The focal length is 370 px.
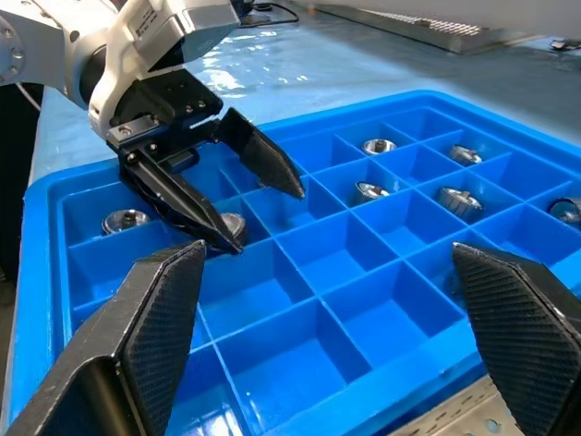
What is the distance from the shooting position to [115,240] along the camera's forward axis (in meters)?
0.208

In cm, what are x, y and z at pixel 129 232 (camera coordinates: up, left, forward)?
(-0.8, 9.4, 21.0)

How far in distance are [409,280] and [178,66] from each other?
0.590ft

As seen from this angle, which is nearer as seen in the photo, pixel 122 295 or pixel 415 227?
pixel 122 295

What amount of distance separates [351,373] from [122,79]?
7.54 inches

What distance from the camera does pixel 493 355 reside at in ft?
0.278

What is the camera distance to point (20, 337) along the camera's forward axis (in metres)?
0.137

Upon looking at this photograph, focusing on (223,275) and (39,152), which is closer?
(223,275)

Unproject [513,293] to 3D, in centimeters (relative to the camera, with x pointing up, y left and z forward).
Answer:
(-1.6, -4.8, 7.9)

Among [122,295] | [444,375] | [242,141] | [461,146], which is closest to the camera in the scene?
[122,295]

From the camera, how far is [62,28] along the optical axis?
0.213 metres

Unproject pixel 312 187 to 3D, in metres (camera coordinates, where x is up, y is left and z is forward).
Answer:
(0.021, -0.015, 0.257)

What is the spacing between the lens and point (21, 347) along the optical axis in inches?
5.27

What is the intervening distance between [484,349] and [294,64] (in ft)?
1.959

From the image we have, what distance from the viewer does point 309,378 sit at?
175mm

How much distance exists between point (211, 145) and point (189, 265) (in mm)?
174

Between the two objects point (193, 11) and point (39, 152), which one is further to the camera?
point (39, 152)

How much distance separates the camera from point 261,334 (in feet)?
0.560

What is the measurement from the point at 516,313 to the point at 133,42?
20.1cm

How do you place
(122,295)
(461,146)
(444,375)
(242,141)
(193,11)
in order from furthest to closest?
(461,146) > (242,141) > (193,11) > (444,375) > (122,295)

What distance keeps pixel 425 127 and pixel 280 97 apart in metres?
0.221

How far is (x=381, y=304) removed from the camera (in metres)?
0.209

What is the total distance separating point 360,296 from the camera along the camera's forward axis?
197 mm
